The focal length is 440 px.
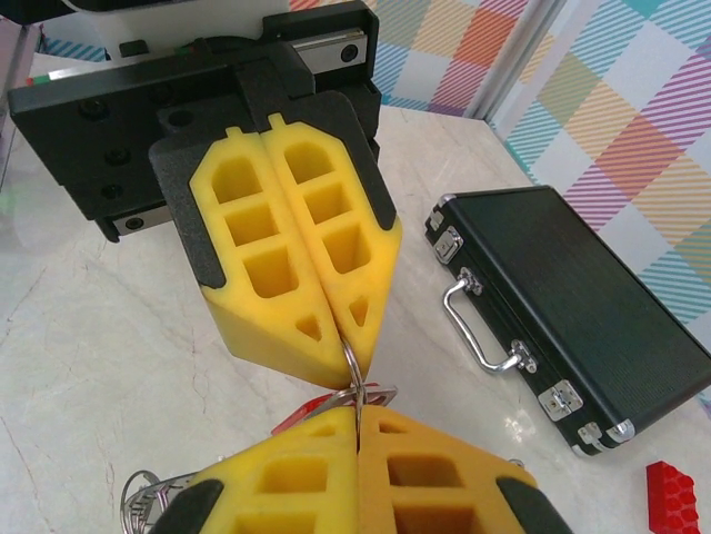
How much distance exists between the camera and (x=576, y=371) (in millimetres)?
389

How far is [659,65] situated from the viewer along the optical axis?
1.914 feet

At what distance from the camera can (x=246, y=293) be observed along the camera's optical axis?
95 millimetres

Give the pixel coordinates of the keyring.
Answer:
(353, 362)

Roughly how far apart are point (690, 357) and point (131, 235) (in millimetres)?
572

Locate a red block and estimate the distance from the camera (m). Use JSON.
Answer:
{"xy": [676, 495], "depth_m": 0.393}

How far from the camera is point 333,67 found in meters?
0.138

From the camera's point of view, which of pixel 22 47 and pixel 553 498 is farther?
pixel 22 47

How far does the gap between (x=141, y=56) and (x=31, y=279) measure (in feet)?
1.031

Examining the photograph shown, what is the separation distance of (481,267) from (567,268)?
0.336ft

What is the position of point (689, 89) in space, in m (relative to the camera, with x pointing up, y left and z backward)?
(0.228, -0.433, -0.553)

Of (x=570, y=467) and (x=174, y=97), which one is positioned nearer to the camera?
(x=174, y=97)

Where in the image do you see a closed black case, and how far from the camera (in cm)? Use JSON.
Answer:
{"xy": [578, 295], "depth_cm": 45.7}

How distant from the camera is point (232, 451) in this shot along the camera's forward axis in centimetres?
31.3

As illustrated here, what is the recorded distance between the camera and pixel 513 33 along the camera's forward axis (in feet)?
2.503

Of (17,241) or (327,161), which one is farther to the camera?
(17,241)

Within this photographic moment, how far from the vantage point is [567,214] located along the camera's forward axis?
1.837 ft

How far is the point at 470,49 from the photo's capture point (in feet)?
2.514

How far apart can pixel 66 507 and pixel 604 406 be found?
1.333ft

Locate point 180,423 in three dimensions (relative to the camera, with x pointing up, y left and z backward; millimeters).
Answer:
(-112, 123, -314)
